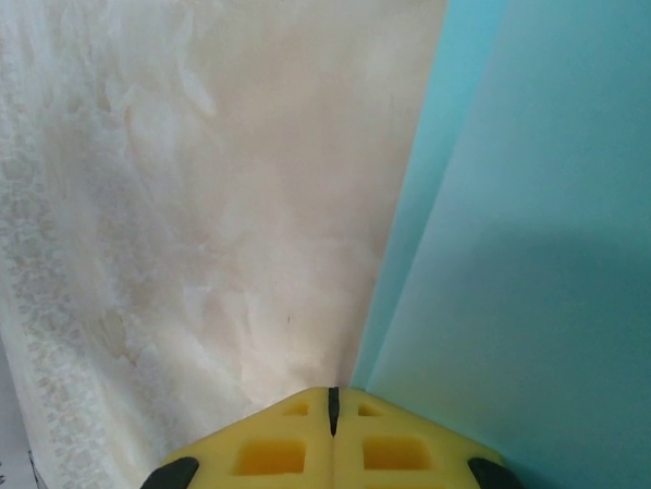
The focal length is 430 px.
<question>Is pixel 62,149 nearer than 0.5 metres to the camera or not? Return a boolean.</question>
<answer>true</answer>
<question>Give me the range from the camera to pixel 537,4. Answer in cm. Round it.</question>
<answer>around 5 centimetres</answer>
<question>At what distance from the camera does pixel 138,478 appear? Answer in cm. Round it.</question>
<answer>around 23 centimetres</answer>
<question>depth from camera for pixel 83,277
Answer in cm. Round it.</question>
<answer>around 23 centimetres</answer>
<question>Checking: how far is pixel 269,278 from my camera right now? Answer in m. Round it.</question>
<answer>around 0.11 metres</answer>
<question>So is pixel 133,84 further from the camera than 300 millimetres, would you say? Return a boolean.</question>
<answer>false</answer>
